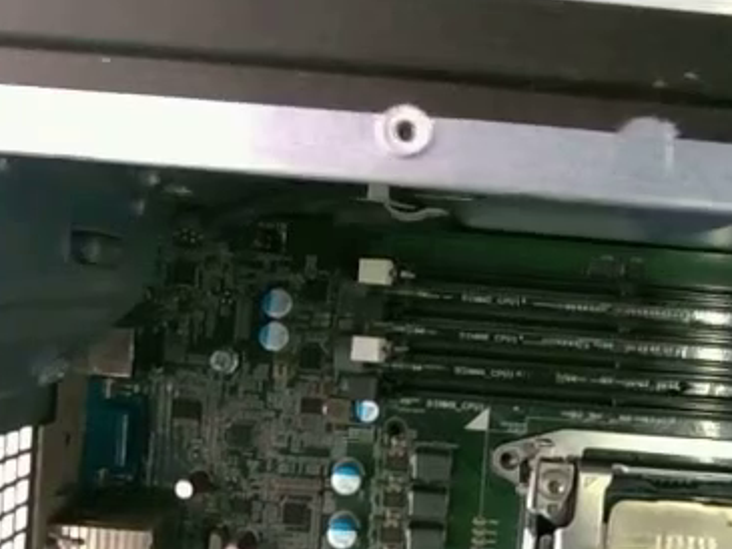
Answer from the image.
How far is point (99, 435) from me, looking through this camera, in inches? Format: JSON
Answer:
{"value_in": 8.5}
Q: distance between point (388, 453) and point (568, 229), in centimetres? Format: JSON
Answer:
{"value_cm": 7.9}
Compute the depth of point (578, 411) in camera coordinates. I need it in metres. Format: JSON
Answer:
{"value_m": 0.219}
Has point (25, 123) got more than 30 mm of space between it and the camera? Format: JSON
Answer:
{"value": true}
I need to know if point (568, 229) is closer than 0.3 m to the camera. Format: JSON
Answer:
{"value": true}
